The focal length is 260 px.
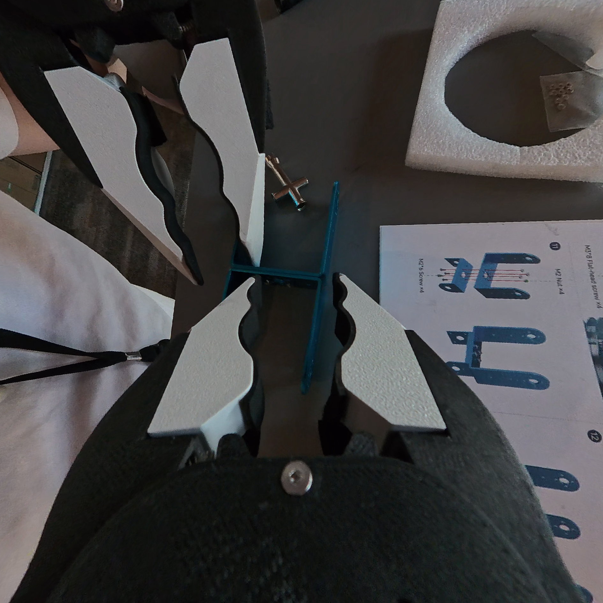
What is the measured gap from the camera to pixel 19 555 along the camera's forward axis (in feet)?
0.54

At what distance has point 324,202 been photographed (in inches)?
6.91

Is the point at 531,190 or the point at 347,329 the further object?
the point at 531,190

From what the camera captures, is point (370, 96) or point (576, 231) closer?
point (576, 231)

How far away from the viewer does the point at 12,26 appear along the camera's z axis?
8.7 cm

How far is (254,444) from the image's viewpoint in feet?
0.50

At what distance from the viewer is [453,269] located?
15.2cm

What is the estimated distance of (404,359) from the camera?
0.269 ft

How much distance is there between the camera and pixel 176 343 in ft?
0.29

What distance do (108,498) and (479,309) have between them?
17.1 cm

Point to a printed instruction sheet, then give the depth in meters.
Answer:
(491, 325), 0.142 meters

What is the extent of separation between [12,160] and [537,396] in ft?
9.10

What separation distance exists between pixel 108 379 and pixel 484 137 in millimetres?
354

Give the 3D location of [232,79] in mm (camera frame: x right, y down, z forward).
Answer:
(-29, -92, 105)

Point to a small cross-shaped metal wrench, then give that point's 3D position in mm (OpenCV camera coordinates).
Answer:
[289, 189], at (-8, -76, 173)

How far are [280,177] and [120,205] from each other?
0.326ft

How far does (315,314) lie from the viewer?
0.14m

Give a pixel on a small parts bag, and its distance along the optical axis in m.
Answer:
[564,97], 0.158 m

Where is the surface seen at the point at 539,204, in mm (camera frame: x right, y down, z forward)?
(139, -57, 150)

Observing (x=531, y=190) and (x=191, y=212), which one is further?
(x=191, y=212)
